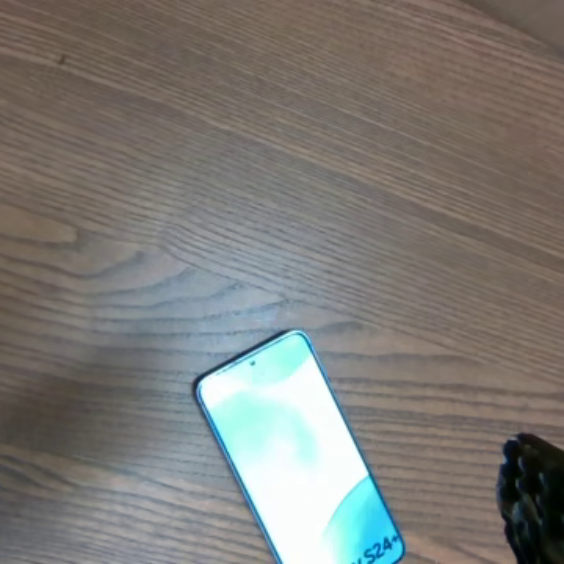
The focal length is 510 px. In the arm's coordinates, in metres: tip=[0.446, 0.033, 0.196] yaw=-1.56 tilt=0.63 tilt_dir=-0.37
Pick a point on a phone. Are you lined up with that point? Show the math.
Phone: pixel (267, 400)
Spot straight below the gripper: (131, 382)
Offset right in the image ≈ 0.078 m
Offset up in the image ≈ -0.010 m
Image right, in the arm's axes = (cos(yaw), sin(yaw)) = (cos(-1.56), sin(-1.56)) = (0.011, -1.000)
Image up, in the arm's axes = (-sin(yaw), cos(yaw)) = (1.000, 0.011)
Move = offset right × image right + offset up × image up = 0.078 × (0.011, -1.000) + (-0.010) × (1.000, 0.011) = (-0.009, -0.078) m
New position = tip + move = (0.446, 0.033) + (-0.009, -0.078) = (0.437, -0.045) m
Distance to move = √((-0.009)² + (-0.078)²) = 0.079 m
Lined up (within 0.02 m)? 0.079 ≥ 0.02, so no
